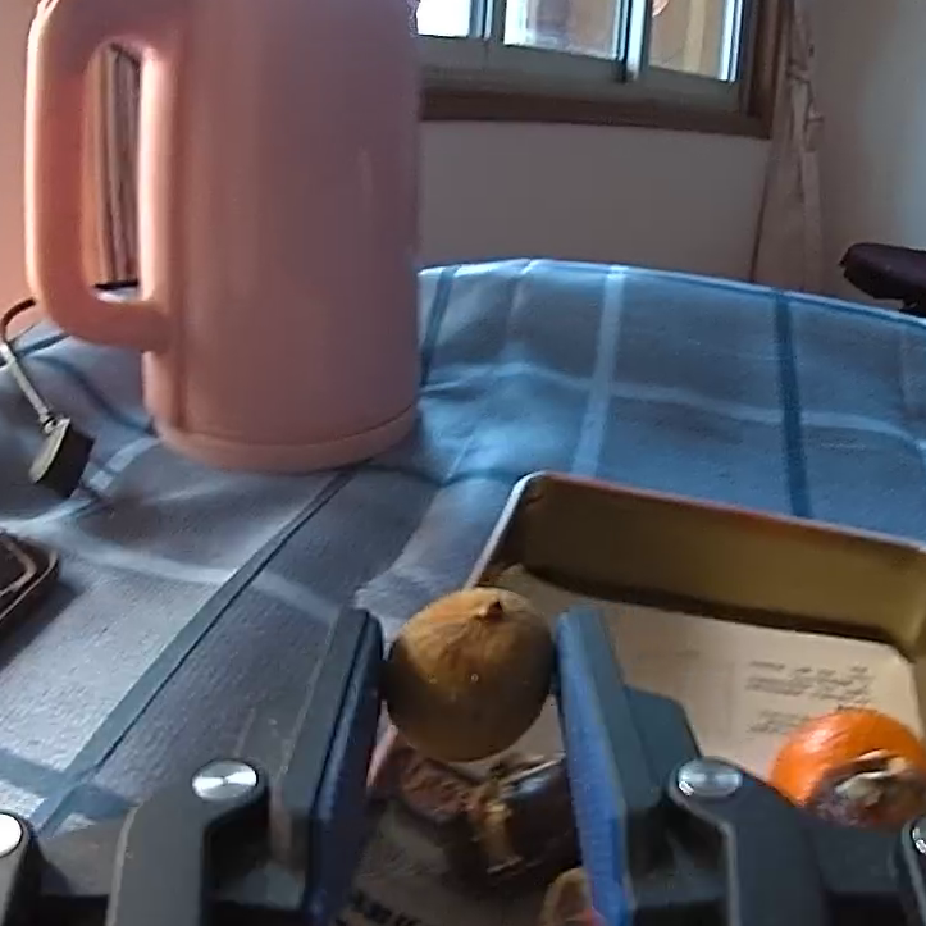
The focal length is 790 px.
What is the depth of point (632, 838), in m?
0.071
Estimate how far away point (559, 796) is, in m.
0.143
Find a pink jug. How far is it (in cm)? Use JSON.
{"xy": [272, 316], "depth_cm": 32.2}
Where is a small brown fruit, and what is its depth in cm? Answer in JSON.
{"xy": [471, 664], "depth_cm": 11.1}
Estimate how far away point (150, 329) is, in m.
0.316
